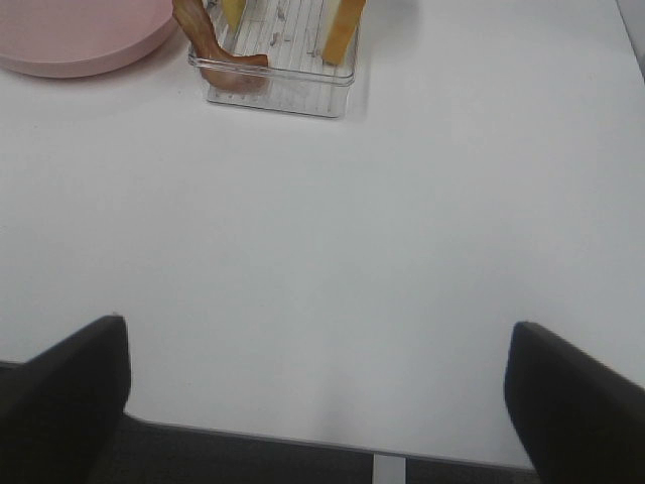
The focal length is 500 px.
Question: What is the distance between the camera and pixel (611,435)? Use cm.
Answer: roughly 8.4 centimetres

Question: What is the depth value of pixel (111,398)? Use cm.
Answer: roughly 10.9 centimetres

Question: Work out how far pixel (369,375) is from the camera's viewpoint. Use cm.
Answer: roughly 32.1 centimetres

